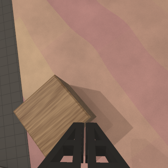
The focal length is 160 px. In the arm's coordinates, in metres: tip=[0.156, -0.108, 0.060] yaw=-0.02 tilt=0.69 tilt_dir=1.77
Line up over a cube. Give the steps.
Cube: at (52, 113)
Going straight down, the gripper lands at: (99, 120)
Gap right in the image ≈ -0.038 m
Gap up in the image ≈ 0.008 m
Image right, in the arm's axes = (cos(yaw), sin(yaw)) = (cos(-0.02), sin(-0.02)) = (1.000, -0.020)
Image up, in the arm's axes = (-sin(yaw), cos(yaw)) = (0.020, 1.000)
Move = gap right · image right + gap up · image up = -0.038 · (1.000, -0.020) + 0.008 · (0.020, 1.000) = (-0.038, 0.009) m
Target = tip + move = (0.156, -0.108) + (-0.038, 0.009) = (0.118, -0.099) m
Length of the move = √((-0.038)² + 0.009²) = 0.039 m
Lined up to begin with (within 0.02 m)? 0.039 ≥ 0.02, so no
